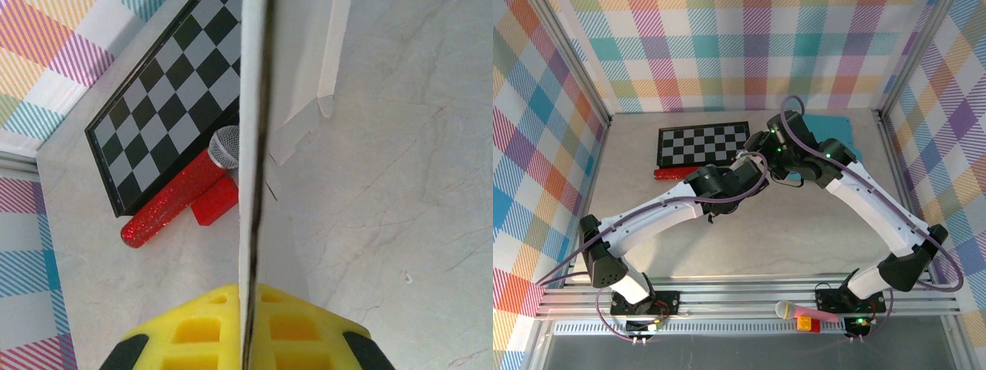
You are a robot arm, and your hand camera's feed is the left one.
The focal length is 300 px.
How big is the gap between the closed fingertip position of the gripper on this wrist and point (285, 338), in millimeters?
22

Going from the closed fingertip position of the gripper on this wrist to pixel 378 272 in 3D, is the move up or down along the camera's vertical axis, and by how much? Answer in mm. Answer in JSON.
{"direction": "down", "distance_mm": 47}

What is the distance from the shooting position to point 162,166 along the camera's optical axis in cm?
39.8

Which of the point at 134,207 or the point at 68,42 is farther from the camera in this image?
the point at 68,42

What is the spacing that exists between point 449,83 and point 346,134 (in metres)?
0.101

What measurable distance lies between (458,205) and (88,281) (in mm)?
531

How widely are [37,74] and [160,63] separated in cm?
27.1

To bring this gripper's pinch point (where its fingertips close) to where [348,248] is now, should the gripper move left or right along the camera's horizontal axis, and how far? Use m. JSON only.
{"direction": "right", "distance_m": 0.107}

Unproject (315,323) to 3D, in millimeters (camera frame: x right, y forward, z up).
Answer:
(16, 67, -31)

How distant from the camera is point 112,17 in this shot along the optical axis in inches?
19.85

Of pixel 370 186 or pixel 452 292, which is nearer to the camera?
pixel 452 292

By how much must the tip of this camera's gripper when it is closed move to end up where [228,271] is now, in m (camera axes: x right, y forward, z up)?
(-0.019, 0.280, -0.070)

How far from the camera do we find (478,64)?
0.268 meters

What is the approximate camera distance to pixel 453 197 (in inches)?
10.43

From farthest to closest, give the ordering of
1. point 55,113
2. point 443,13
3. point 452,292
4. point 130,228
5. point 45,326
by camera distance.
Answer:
point 55,113 > point 45,326 > point 130,228 > point 443,13 > point 452,292

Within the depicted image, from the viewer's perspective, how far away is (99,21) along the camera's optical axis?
0.501 metres

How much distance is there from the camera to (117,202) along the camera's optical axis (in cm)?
43.4

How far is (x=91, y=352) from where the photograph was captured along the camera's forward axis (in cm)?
47.9

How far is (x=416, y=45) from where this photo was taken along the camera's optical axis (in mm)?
297

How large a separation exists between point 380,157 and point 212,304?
27.3cm

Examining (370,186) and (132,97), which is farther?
(132,97)

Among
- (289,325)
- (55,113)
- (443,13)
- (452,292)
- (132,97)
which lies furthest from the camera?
(55,113)

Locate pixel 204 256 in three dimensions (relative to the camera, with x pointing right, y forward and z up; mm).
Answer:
(-49, 393, -92)

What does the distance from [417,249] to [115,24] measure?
56.1 cm

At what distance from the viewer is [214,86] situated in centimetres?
37.0

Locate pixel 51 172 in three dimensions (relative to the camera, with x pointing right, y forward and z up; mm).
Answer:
(-395, 621, 28)

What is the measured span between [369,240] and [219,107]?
22.2cm
